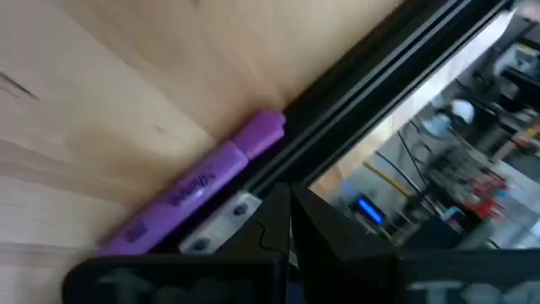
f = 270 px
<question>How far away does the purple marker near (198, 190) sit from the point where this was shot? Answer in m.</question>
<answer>0.138</answer>
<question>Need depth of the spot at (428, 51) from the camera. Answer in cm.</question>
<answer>17.3</answer>
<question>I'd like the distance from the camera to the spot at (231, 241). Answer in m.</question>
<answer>0.063</answer>
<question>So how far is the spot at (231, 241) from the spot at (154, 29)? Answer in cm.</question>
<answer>7.2</answer>
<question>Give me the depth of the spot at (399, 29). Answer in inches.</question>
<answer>6.2</answer>
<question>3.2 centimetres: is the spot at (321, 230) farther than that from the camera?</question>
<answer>yes</answer>
